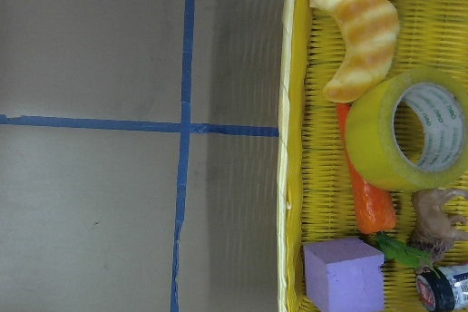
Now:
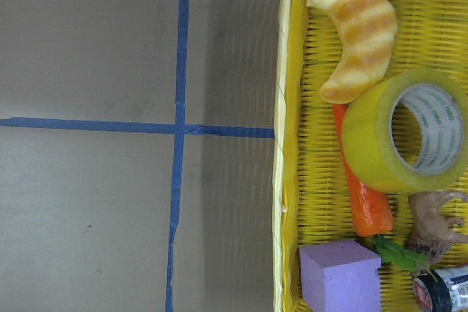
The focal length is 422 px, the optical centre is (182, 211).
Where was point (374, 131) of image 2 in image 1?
[376, 128]
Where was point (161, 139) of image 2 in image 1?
[167, 137]
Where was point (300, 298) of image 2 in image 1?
[304, 295]
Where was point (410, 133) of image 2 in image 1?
[412, 132]
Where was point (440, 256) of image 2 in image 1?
[443, 253]
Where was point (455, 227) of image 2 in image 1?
[458, 225]
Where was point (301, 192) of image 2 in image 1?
[305, 190]
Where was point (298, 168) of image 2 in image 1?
[302, 166]
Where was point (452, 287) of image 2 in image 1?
[455, 285]
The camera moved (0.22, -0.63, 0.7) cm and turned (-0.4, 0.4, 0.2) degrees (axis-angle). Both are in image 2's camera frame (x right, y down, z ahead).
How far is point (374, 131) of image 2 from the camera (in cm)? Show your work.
Match in image 1: (376, 128)
Lens distortion: small
With the camera's turn undone = (376, 128) rotated by (0.4, -0.4, -0.2) degrees = (372, 125)
Shift in y = 125 - 131 = -6 px, too small to triangulate
Depth by eye ≈ 36.0 cm
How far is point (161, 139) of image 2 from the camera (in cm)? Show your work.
Match in image 1: (167, 137)
Lens distortion: small
With the camera's turn undone = (167, 137) rotated by (0.4, -0.4, -0.2) degrees = (164, 134)
Shift in y = 134 - 139 = -5 px, too small to triangulate
Depth by eye ≈ 44.0 cm
